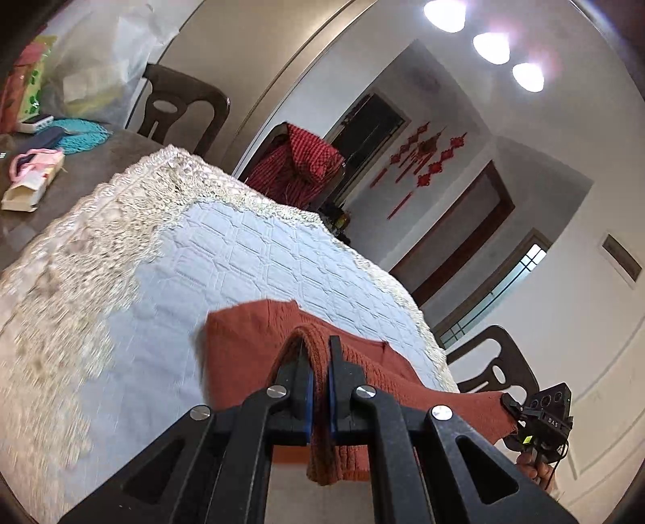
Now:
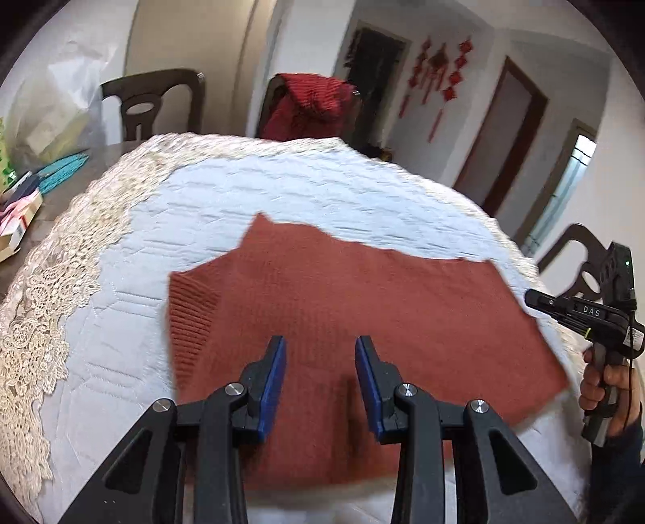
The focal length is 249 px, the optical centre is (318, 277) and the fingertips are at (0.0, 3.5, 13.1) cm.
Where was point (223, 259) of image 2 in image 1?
[239, 310]
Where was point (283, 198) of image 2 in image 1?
[271, 265]
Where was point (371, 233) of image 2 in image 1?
[326, 310]
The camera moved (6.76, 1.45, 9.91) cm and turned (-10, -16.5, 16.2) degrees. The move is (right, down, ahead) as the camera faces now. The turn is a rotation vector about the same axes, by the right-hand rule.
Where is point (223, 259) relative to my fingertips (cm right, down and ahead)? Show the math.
Same point in image 1: (239, 310)
Lens distortion: small
Without the rotation = (239, 310) rotated by (10, 16.5, -16.2) degrees = (319, 276)
Shift in x = 319 − 223 = 96 px
Pixels from centre = 319 − 318 = 1 px
Depth = (focal length × move right − pixels from centre × move ahead) / shift = (249 × 6.76 − 1 × 9.91) / 96 = (1683.24 − 9.91) / 96 = 1673.33 / 96 = 17.4 cm
Right of the camera ≈ -7.0 cm
Down from the camera ≈ -1.3 cm
Offset = (right, down, depth) − fingertips = (-7.0, -1.3, 17.4) − (0.0, 3.5, 13.1) = (-7.0, -4.8, 4.3) cm
Would closing now pinch that exact spot? no
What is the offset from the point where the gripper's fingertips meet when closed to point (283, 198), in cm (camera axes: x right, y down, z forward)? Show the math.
Same point in image 1: (271, 265)
Lens distortion: small
Without the rotation = (271, 265) rotated by (10, 16.5, -16.2) degrees = (335, 225)
Shift in x = 335 − 283 = 52 px
Pixels from centre = 335 − 318 = 17 px
Depth = (focal length × move right − pixels from centre × move ahead) / shift = (249 × 6.76 − 17 × 9.91) / 52 = (1683.24 − 168.47) / 52 = 1514.77 / 52 = 29.1 cm
Right of the camera ≈ -4.3 cm
Down from the camera ≈ -9.6 cm
Offset = (right, down, depth) − fingertips = (-4.3, -9.6, 29.1) − (0.0, 3.5, 13.1) = (-4.3, -13.1, 16.0) cm
Would closing now pinch that exact spot? no
